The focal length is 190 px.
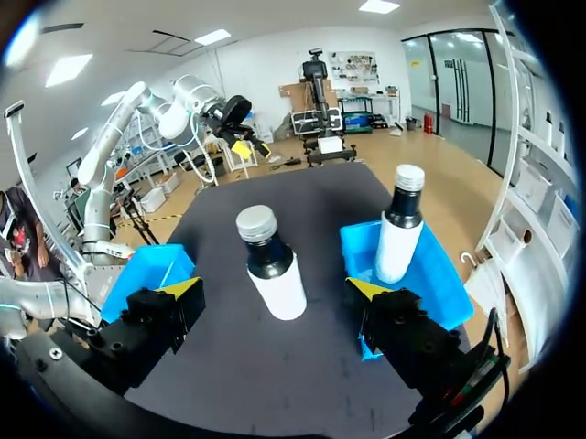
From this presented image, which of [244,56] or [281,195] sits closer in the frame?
[281,195]

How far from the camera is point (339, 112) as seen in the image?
121.52 inches

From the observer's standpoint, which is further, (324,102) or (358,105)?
(358,105)

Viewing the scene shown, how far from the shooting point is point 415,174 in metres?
0.195

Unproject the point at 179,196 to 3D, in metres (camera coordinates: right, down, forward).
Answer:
(-1.569, -0.275, 2.671)

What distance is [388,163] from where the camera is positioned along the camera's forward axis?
2.234 metres

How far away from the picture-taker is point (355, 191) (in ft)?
1.776

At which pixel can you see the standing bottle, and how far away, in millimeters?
(272, 278), 216 millimeters

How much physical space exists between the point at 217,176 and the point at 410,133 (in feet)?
12.306

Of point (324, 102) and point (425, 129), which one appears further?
point (425, 129)

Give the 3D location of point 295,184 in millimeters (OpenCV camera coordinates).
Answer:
(43, -100, 646)

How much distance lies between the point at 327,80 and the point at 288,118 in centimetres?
117.0

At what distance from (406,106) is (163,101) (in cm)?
495.3

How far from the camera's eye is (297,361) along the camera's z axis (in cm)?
22.6

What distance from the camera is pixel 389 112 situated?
3518mm

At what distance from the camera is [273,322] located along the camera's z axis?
11.30 inches

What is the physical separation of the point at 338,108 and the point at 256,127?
179.6 cm

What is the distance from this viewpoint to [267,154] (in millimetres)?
473
